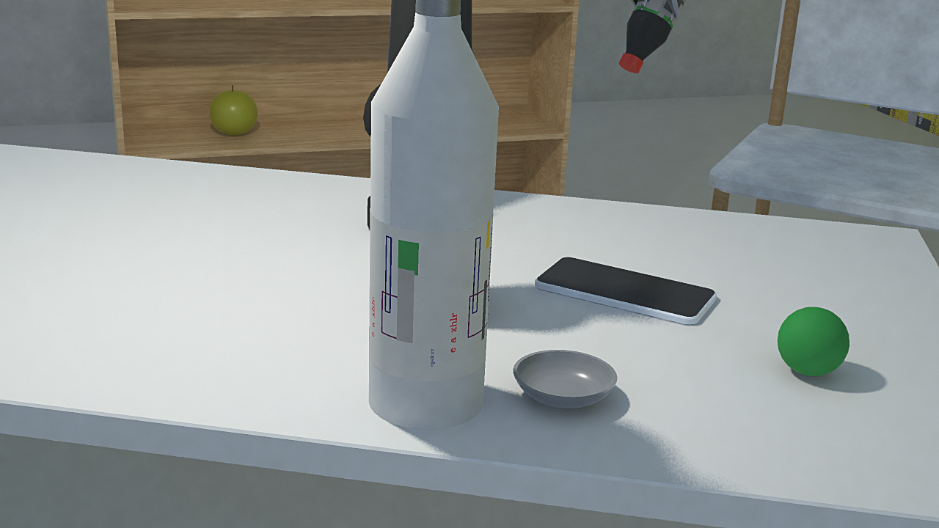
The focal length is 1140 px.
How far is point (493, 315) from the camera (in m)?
1.02
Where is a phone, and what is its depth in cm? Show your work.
Position in the image: (627, 290)
Endpoints: (544, 271), (708, 309)
Size in the image = √((708 − 544)² + (309 − 271)²) = 168 px
True size ≈ 16.1 cm
Distance from the camera = focal length × true size ÷ size in the image = 1140 × 16.1 ÷ 168 = 109.2 cm
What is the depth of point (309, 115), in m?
2.13
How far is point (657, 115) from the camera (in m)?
4.12
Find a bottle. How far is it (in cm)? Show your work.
Position in the image: (430, 226)
Endpoints: (370, 213), (492, 215)
Size in the image = √((492 − 370)² + (215 − 213)²) = 122 px
True size ≈ 8.5 cm
Distance from the camera = focal length × true size ÷ size in the image = 1140 × 8.5 ÷ 122 = 79.4 cm
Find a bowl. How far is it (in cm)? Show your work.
Position in the image: (564, 378)
Endpoints: (516, 379), (616, 379)
Size in the image = 616 − 516 = 100 px
True size ≈ 7.8 cm
Distance from the camera = focal length × true size ÷ size in the image = 1140 × 7.8 ÷ 100 = 88.9 cm
